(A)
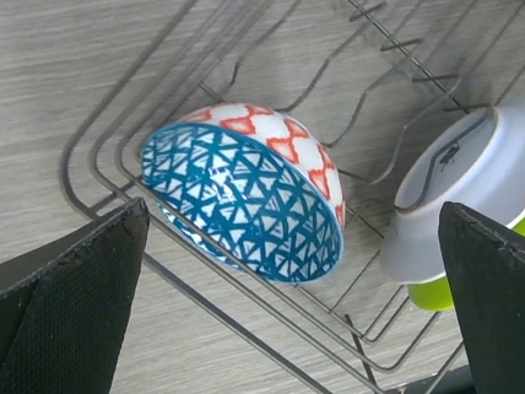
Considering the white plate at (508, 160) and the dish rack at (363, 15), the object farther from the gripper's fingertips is the dish rack.
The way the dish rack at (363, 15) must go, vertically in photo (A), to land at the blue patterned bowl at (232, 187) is down.
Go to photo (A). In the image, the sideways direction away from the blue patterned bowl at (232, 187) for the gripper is right.
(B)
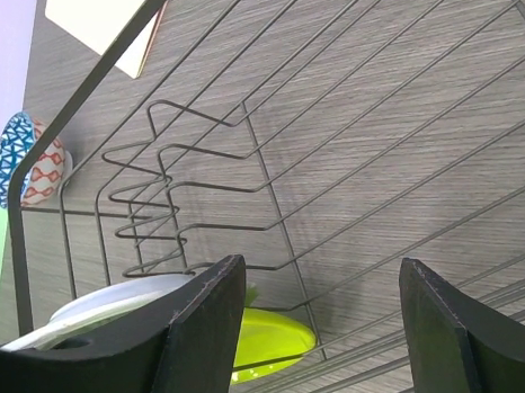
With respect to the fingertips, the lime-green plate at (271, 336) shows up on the left side of the frame.
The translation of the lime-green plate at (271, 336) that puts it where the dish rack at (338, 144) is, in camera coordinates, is 1.6 inches right, 4.7 inches up and 2.5 inches forward.
